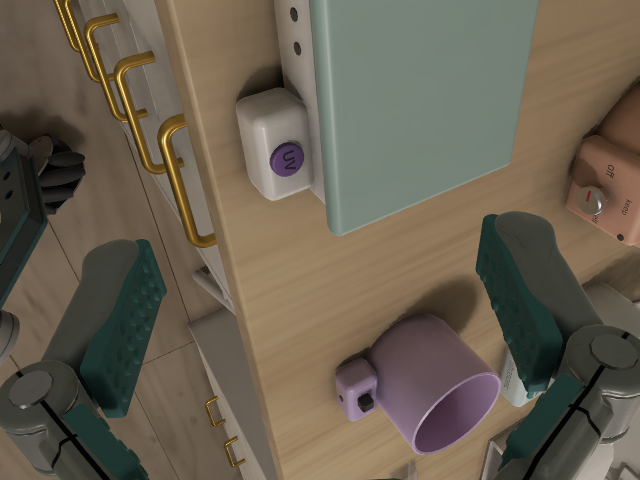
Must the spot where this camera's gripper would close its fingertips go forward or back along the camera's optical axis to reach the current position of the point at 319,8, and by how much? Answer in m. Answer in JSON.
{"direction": "forward", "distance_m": 0.082}

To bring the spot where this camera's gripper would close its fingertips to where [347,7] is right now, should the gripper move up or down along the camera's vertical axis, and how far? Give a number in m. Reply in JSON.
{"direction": "up", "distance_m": 0.090}

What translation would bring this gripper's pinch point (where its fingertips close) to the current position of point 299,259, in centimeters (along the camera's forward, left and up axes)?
(23.8, 1.3, -1.0)

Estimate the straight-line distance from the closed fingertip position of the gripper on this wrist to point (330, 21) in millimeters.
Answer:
120

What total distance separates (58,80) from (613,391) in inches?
41.22

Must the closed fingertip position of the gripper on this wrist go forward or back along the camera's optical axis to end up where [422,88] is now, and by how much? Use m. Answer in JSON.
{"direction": "forward", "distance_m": 0.126}

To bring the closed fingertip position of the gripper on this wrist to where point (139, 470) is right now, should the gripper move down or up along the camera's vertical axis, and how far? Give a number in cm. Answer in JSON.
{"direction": "down", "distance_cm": 3.1}

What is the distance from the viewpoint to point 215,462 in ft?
5.964

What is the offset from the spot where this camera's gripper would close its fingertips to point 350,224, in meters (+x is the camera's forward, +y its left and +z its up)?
(0.151, -0.016, 0.010)

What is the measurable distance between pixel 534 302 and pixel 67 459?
0.078 metres

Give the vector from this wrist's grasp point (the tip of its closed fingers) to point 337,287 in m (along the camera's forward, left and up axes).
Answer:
(0.273, -0.013, -0.032)

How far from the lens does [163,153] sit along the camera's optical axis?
39.0 cm

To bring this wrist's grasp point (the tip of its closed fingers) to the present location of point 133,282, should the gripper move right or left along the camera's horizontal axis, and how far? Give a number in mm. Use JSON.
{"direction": "left", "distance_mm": 36}

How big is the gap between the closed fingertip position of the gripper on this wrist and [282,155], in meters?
0.152

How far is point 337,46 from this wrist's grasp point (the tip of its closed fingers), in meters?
0.121

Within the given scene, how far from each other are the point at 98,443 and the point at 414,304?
392 mm

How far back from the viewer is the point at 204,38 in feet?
0.817

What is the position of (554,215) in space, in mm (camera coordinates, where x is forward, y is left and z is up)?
(490, -210, 22)

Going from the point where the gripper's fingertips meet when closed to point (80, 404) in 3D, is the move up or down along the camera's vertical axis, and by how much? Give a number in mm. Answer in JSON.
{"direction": "down", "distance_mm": 23}

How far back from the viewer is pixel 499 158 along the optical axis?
302mm
